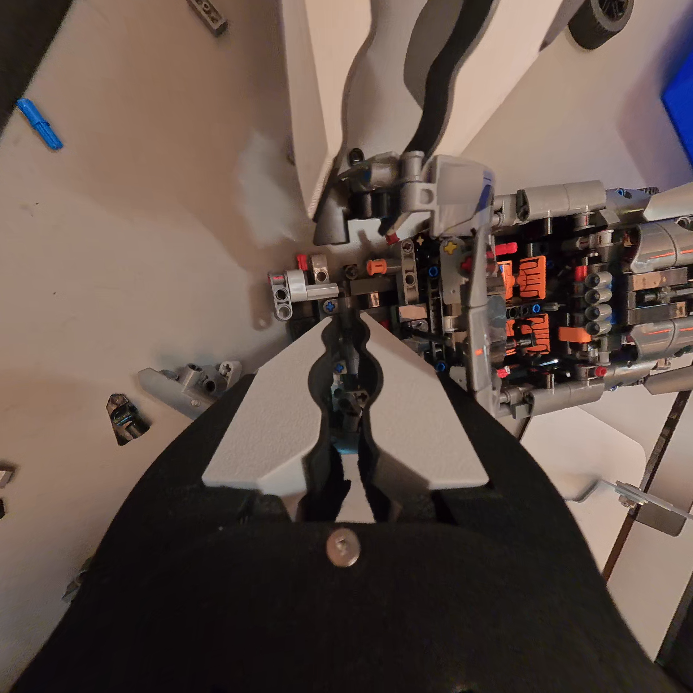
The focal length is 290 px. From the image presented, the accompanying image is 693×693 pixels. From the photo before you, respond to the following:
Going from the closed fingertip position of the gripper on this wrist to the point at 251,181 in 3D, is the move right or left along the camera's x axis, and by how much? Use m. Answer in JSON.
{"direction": "left", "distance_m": 0.048}

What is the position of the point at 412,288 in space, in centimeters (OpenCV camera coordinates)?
(3.3, -2.9, 14.7)

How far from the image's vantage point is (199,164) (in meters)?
0.136

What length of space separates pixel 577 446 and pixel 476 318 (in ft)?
0.778

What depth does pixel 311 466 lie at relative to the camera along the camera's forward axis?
0.069m

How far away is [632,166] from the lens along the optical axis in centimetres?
22.7

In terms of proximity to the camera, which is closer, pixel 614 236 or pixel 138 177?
pixel 138 177

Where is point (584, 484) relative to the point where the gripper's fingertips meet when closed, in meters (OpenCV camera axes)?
(0.204, 0.134, 0.097)

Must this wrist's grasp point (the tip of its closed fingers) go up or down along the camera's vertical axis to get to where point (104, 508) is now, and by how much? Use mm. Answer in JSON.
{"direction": "down", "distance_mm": 93}

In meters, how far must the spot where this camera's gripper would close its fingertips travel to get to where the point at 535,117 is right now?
0.189

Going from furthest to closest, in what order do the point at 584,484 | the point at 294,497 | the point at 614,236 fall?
1. the point at 584,484
2. the point at 614,236
3. the point at 294,497

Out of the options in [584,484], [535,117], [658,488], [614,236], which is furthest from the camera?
[658,488]

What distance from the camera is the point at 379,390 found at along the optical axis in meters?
0.090

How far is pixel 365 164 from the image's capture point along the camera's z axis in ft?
0.300

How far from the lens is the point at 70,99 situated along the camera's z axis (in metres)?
0.118

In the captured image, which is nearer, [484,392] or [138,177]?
[484,392]

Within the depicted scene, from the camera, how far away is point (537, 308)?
0.541ft

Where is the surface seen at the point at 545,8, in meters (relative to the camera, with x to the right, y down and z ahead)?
(0.052, -0.088, 0.076)

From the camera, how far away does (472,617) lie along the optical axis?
0.042 metres

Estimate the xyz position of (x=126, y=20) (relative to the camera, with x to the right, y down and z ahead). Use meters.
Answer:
(-0.091, -0.136, 0.121)

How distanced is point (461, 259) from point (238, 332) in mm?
110

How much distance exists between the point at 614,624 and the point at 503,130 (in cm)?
23.7

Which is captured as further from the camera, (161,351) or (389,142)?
(389,142)

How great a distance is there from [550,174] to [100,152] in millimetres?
261

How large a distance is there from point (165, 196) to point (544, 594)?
0.179m

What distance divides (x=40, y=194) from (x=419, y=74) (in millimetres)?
158

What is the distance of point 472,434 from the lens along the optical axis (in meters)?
0.075
